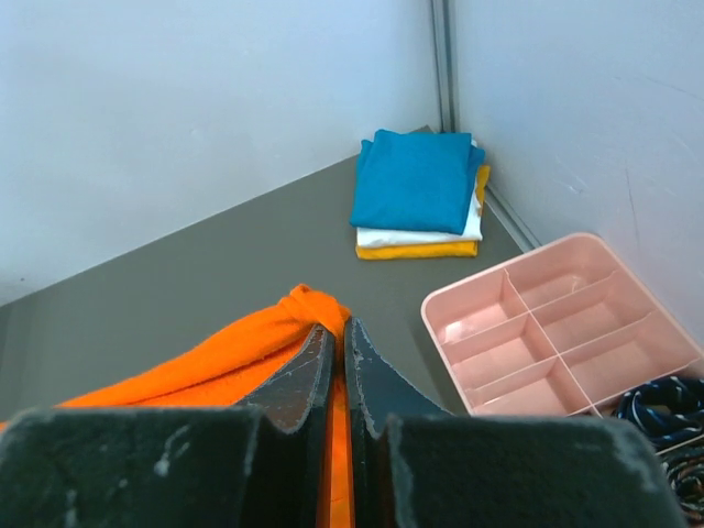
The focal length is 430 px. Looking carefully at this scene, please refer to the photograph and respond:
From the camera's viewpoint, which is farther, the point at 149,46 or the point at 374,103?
the point at 374,103

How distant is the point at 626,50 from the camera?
370 mm

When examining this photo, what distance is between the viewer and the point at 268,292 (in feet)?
2.283

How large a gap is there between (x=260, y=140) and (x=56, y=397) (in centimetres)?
53.4

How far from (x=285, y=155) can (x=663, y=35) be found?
58.0 cm

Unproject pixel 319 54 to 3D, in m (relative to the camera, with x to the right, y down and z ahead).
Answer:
(-0.050, -0.330, 0.664)

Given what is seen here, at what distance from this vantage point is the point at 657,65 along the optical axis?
346 millimetres

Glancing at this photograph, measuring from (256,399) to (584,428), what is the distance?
0.197 feet

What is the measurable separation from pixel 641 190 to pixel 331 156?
530 millimetres

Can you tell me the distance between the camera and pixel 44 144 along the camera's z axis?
635mm

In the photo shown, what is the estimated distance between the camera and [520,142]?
60.9 centimetres

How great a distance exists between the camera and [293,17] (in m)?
0.611

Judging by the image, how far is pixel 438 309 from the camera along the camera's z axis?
1.792 ft

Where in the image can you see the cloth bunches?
[308, 308]

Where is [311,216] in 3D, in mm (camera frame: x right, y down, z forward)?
(-71, -91, 767)

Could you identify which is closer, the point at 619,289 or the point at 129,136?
the point at 619,289

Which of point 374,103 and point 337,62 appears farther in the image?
point 374,103

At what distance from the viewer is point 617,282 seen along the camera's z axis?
507 mm
